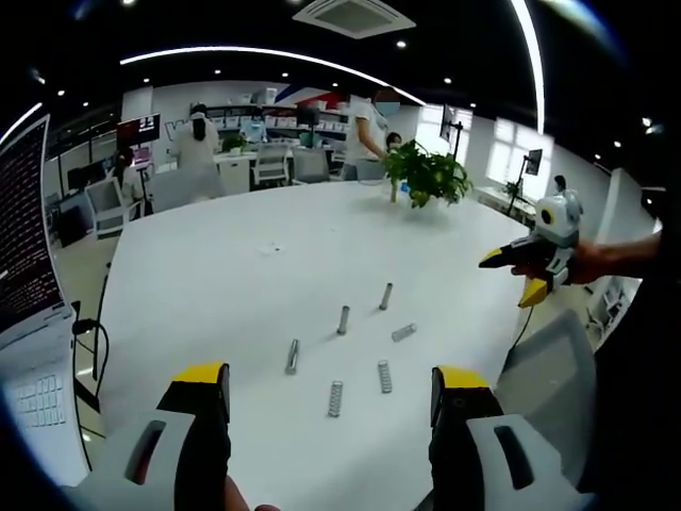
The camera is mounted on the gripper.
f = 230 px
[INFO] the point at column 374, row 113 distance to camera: 142.9 centimeters
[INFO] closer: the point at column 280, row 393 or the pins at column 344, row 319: the point at column 280, row 393
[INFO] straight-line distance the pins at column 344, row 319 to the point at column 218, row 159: 316.9 centimeters
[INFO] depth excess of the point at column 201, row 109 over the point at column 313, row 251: 102.5 centimeters
